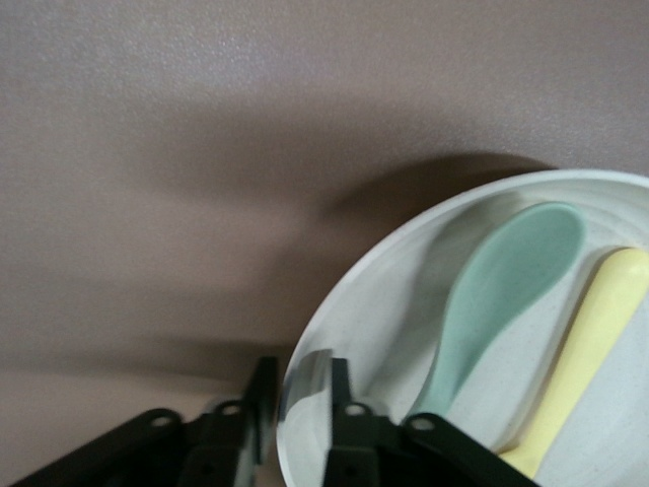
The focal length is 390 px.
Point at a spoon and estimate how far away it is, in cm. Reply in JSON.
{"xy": [507, 274], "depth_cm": 13.6}
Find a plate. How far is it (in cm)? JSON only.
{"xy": [374, 294], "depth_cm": 15.0}
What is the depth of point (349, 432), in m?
0.11
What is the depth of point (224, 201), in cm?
14.1
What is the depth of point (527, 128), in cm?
14.5
